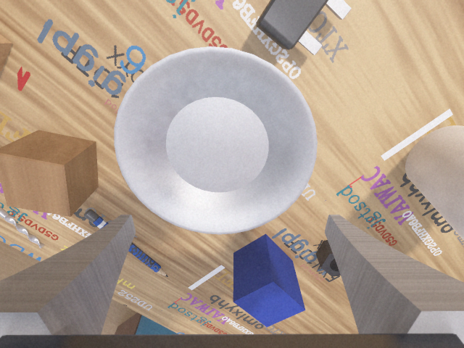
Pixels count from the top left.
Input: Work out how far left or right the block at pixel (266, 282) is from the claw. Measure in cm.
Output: Seen from the wrist camera, the block at pixel (266, 282) is offset from the fingertips by 2.8 cm to the right.
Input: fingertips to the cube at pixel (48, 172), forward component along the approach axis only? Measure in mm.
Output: The forward offset of the cube at pixel (48, 172) from the gripper's fingertips along the tool axis is 43 mm.
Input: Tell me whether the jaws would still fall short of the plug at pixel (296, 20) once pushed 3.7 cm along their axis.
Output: Yes.
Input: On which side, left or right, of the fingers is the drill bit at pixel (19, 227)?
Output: The lateral correction needed for the drill bit at pixel (19, 227) is to the left.
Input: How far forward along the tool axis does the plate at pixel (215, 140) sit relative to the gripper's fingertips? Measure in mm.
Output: Projected onto the approach axis, the distance from the fingertips to the plate at pixel (215, 140) comes to 80 mm.
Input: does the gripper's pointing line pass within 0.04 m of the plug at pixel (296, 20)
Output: No.
